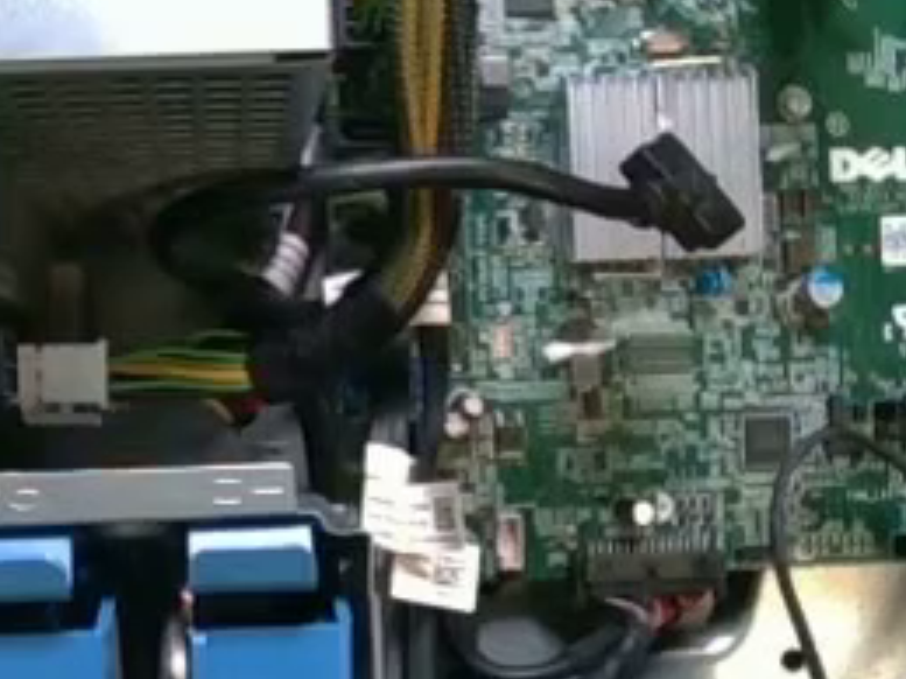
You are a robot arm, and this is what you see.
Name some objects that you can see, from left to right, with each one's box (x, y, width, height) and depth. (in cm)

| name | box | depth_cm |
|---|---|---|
| blue plastic drive bracket | [185, 525, 133, 70] | 17.9 |
| silver heatsink | [567, 66, 199, 200] | 31.3 |

